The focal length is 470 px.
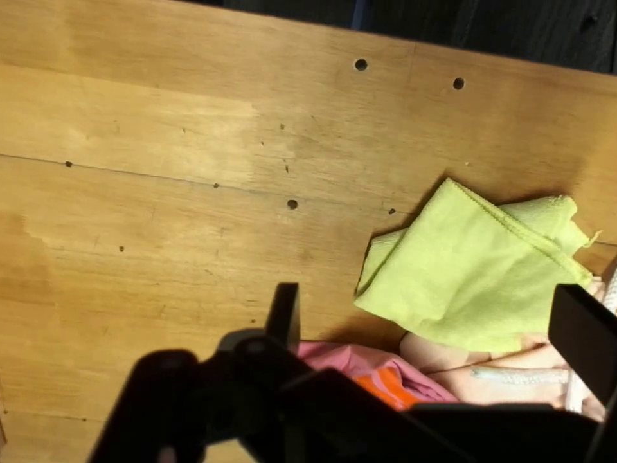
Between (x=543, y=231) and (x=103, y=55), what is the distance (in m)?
0.393

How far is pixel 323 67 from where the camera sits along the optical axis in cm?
37.9

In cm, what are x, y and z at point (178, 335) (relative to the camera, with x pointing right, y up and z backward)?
(-13.4, -10.8, -49.8)

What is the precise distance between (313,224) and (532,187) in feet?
0.653

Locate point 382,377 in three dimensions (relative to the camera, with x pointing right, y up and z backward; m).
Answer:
(0.065, -0.128, -0.409)

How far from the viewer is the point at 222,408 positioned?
0.373 feet

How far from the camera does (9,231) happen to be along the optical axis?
0.459 metres

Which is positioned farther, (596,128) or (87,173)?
(87,173)

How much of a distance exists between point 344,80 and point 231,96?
0.094m

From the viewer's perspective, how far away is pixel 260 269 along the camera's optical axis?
46.0cm

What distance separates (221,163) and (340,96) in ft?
0.387

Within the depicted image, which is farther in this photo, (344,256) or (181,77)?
(344,256)

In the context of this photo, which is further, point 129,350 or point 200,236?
point 129,350

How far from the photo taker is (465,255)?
1.348 ft

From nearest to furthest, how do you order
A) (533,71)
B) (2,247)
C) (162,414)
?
(162,414), (533,71), (2,247)

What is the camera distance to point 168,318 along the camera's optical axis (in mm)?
490

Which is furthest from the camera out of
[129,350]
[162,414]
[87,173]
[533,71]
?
[129,350]

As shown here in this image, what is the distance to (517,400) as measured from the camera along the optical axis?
44.6cm

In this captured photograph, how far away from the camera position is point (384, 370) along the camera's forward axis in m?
0.408

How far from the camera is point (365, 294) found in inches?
17.22

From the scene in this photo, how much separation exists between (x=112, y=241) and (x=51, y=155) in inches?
3.57

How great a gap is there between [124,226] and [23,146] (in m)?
0.105

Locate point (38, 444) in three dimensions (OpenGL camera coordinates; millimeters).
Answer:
(-318, -252, -579)
